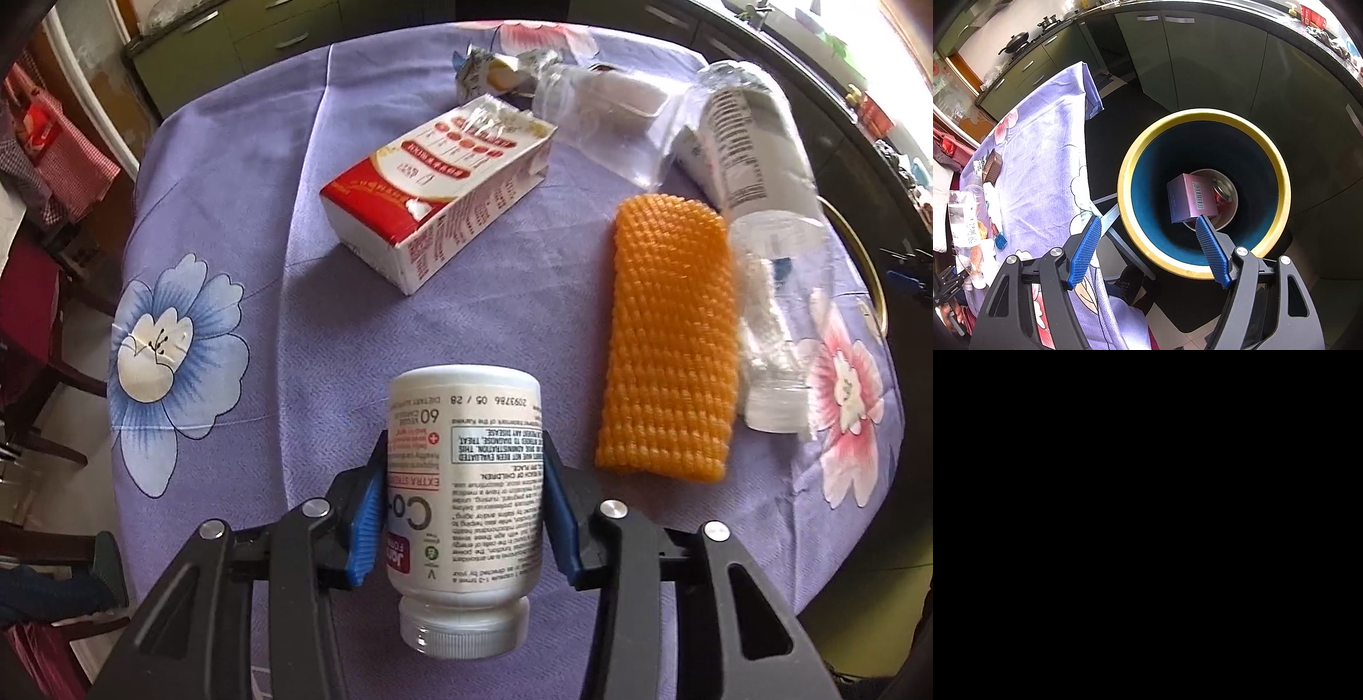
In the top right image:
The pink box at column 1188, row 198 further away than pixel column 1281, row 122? no
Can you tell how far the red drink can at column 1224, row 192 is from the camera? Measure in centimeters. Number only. 31.1
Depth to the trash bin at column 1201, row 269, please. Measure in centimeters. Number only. 15.4
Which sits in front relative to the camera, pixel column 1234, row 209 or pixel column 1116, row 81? pixel column 1234, row 209
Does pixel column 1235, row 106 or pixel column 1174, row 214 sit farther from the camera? pixel column 1235, row 106
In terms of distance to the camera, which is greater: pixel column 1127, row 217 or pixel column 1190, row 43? pixel column 1190, row 43
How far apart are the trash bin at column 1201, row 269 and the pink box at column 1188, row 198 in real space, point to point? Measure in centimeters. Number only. 13.1
